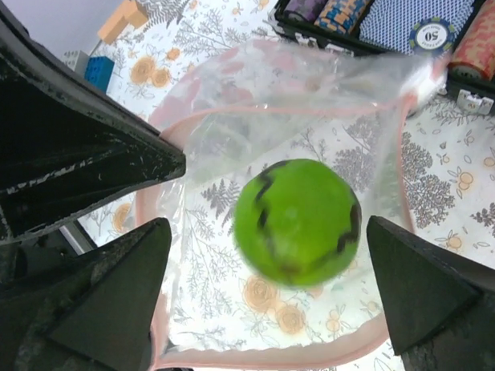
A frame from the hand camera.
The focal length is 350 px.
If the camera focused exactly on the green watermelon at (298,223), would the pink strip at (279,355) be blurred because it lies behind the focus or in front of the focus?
behind the focus

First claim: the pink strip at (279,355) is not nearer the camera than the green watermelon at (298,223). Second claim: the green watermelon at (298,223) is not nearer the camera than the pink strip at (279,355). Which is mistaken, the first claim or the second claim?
the second claim

